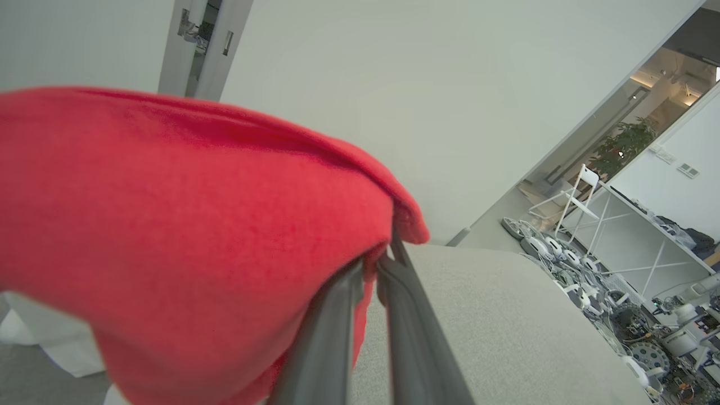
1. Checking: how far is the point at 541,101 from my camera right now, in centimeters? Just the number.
73
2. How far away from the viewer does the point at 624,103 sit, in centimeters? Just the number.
331
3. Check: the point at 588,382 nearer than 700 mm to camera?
Yep.
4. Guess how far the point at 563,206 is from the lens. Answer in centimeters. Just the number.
312
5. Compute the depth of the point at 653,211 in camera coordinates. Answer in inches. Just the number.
103
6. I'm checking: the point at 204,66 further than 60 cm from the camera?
Nope.
